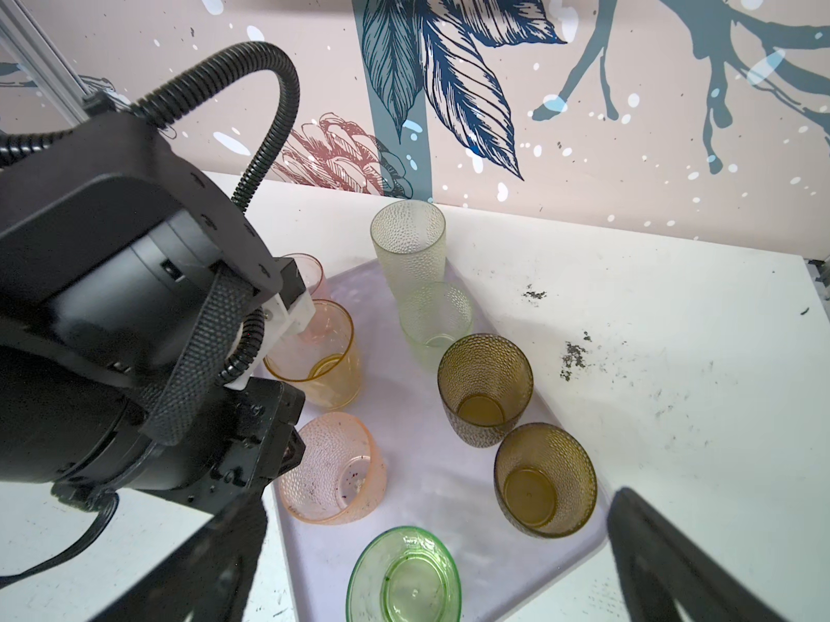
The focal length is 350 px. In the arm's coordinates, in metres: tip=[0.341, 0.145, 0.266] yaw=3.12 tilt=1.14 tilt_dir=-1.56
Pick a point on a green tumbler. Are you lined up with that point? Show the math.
Green tumbler: at (404, 576)
Going straight down, the gripper lands at: (452, 561)
Error right in the picture ~ -0.042 m
Error up in the picture ~ -0.004 m
Picture right, in the arm's axes = (cos(yaw), sin(yaw)) = (cos(3.12), sin(3.12)) = (-1.000, 0.022)
Picture up, in the arm's axes = (-sin(yaw), cos(yaw)) = (-0.022, -1.000)
Move = error right * picture right + error up * picture up = -0.042 * (-1.000, 0.022) + (-0.004) * (-0.022, -1.000) = (0.042, 0.003) m
Goal = tip + move = (0.341, 0.145) + (0.042, 0.003) = (0.383, 0.148) m
Length of the move = sqrt(0.042**2 + 0.003**2) = 0.042 m
Lined up (within 0.02 m)? 0.042 >= 0.02, so no
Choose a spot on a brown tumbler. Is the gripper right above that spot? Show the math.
Brown tumbler: at (484, 387)
Going straight down, the gripper lands at: (452, 561)
Error right in the picture ~ 0.037 m
Error up in the picture ~ 0.143 m
Picture right, in the arm's axes = (cos(yaw), sin(yaw)) = (cos(3.12), sin(3.12)) = (-1.000, 0.022)
Picture up, in the arm's axes = (-sin(yaw), cos(yaw)) = (-0.022, -1.000)
Move = error right * picture right + error up * picture up = 0.037 * (-1.000, 0.022) + 0.143 * (-0.022, -1.000) = (-0.040, -0.142) m
Goal = tip + move = (0.341, 0.145) + (-0.040, -0.142) = (0.301, 0.003) m
Length of the move = sqrt((-0.040)**2 + (-0.142)**2) = 0.148 m
Lined up (within 0.02 m)? 0.148 >= 0.02, so no
